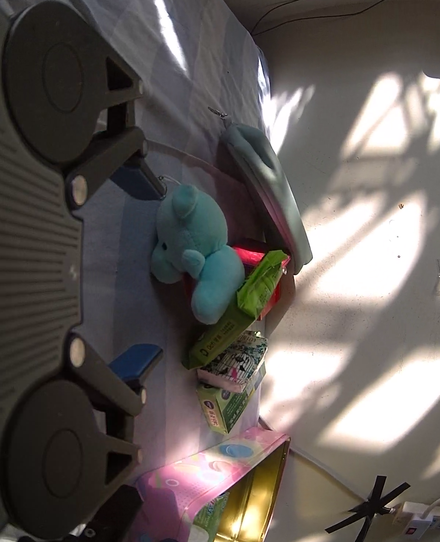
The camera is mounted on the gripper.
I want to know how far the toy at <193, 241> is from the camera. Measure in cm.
Around 20.2 cm
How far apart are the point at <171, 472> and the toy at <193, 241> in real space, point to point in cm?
Around 23.4 cm
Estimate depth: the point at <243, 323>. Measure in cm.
Around 20.8 cm
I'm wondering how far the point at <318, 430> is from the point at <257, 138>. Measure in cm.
Around 45.2 cm
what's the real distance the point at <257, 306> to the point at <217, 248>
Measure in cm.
Around 5.7 cm
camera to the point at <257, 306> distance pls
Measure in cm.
Around 20.6 cm
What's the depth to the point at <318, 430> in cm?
Around 39.3 cm
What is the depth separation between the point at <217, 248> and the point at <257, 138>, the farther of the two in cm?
Around 4.6 cm
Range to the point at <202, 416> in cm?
Around 29.7 cm
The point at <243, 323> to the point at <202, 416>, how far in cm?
Around 16.5 cm
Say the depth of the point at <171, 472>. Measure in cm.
Around 22.6 cm
